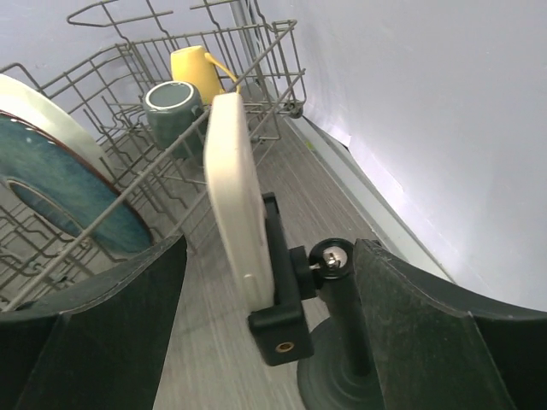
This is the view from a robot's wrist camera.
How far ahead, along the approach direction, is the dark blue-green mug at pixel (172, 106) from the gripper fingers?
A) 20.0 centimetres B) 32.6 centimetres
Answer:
B
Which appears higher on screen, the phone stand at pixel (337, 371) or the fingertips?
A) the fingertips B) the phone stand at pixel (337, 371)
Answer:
A
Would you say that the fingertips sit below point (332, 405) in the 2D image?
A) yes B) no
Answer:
B
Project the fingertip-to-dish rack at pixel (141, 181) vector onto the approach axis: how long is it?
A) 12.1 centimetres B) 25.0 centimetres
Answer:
A
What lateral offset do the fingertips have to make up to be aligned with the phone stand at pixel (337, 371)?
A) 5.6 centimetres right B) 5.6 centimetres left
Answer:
A
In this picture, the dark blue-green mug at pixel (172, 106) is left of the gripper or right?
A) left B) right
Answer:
A
